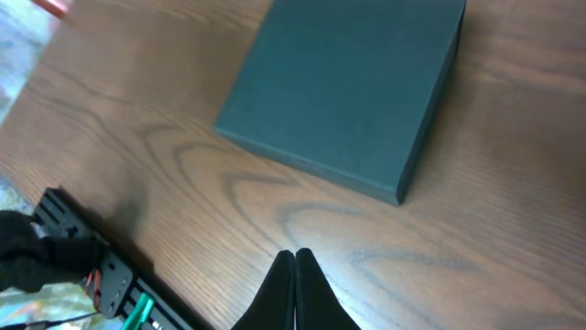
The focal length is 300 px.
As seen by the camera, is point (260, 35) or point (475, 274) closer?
point (475, 274)

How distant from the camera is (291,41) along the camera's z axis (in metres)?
0.313

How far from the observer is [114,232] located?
468 millimetres

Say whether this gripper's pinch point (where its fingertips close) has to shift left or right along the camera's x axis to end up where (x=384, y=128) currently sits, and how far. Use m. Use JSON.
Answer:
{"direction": "right", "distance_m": 0.079}

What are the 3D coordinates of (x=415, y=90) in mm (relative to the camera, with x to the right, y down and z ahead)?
(104, -61, 247)

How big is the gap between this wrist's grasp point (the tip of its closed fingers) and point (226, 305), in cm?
30.6

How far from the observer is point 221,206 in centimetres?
39.8

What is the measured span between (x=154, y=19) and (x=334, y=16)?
437 mm

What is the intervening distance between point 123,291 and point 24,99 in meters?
0.624

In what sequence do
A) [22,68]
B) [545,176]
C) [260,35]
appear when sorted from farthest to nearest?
[22,68] → [260,35] → [545,176]

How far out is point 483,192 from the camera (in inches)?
11.04

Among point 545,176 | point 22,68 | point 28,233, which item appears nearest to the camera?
point 545,176

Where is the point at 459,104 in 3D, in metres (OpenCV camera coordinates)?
(0.178, -0.062, 0.310)

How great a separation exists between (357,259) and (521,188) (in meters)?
0.167

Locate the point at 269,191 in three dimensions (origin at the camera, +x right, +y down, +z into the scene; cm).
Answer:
(-2.6, 3.5, 37.4)

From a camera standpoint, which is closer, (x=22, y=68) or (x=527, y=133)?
(x=527, y=133)

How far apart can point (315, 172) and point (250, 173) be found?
0.114m

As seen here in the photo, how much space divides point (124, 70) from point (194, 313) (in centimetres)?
46.7

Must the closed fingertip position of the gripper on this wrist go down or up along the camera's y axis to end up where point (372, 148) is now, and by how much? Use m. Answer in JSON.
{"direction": "up", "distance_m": 0.047}

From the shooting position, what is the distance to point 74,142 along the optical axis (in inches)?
22.75

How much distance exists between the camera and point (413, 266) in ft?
0.945

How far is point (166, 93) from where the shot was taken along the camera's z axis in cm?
50.5

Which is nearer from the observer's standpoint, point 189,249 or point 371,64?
point 371,64

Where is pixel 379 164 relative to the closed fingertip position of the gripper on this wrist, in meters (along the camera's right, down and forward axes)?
(0.073, -0.034, 0.148)

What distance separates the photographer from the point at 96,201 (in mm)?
505

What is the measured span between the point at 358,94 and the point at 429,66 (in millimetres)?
62

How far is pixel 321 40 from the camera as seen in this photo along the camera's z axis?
29.8 cm
